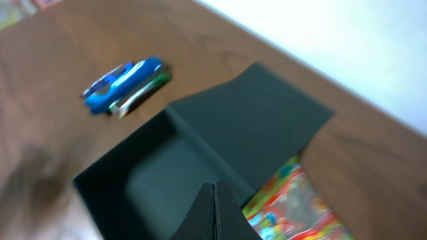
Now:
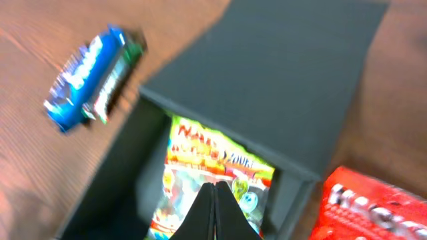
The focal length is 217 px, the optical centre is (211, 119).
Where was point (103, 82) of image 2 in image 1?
[135, 91]
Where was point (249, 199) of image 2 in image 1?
hidden
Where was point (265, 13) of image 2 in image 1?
[257, 86]
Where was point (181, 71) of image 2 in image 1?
[193, 102]
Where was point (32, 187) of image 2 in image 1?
[45, 146]
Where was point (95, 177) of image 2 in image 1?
[113, 147]
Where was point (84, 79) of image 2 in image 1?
[122, 84]
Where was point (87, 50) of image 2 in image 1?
[132, 66]
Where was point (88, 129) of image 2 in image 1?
[108, 118]
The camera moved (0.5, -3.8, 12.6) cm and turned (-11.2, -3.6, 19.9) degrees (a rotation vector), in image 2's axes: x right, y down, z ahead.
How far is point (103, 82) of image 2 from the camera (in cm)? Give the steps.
In image 1: (135, 91)
Lens distortion: small
With the camera's turn undone = (135, 91) rotated by (11.2, 3.6, -19.9) degrees = (135, 74)
Disparity in x = 135 - 103 = 32 px
Pixels from centre = 135 - 211 = -76 px
Depth = (focal length * move right - pixels from centre * move ahead) / disparity = (217 * 0.5 - (-76) * 12.6) / 32 = (108.5 - (-957.6)) / 32 = 1066.1 / 32 = 33.3 cm
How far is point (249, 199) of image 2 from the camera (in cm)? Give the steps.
In image 1: hidden, so can't triangulate
Depth by eye ~ 22.4 cm
